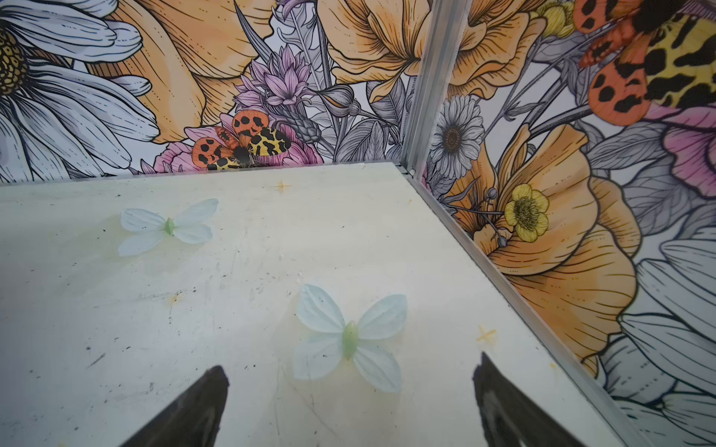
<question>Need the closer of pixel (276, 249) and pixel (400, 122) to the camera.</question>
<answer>That would be pixel (276, 249).</answer>
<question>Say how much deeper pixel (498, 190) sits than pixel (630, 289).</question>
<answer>By about 0.116 metres.</answer>
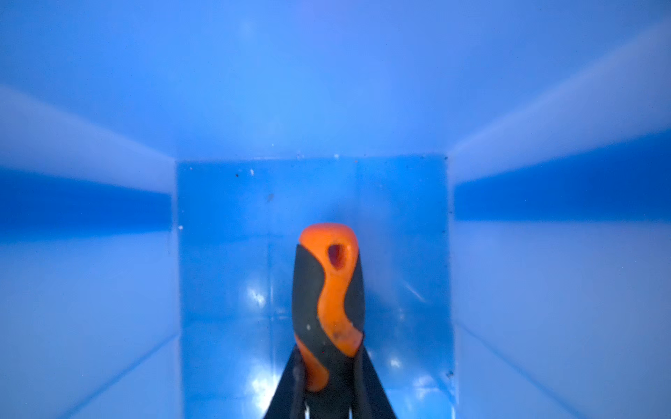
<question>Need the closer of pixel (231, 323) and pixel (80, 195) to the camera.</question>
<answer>That would be pixel (80, 195).</answer>
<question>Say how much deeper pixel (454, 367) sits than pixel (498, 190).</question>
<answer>By about 0.032 metres.</answer>
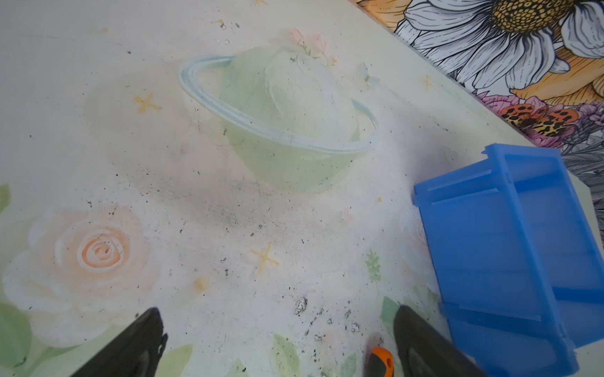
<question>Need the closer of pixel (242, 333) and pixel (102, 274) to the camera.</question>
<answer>That would be pixel (102, 274).</answer>
